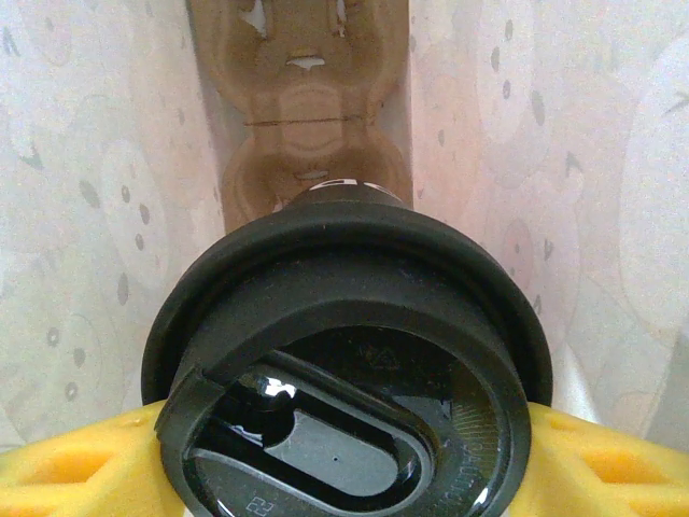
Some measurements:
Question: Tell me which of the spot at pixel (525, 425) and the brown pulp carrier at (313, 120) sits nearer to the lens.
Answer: The spot at pixel (525, 425)

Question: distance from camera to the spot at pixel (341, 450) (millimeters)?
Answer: ~78 mm

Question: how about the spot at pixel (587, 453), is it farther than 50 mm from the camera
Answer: Yep

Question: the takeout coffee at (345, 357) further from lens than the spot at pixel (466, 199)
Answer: Nope

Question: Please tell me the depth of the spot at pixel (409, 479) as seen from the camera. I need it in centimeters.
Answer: ~8.2 cm

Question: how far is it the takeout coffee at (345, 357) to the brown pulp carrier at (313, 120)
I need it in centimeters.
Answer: ~19.9 cm

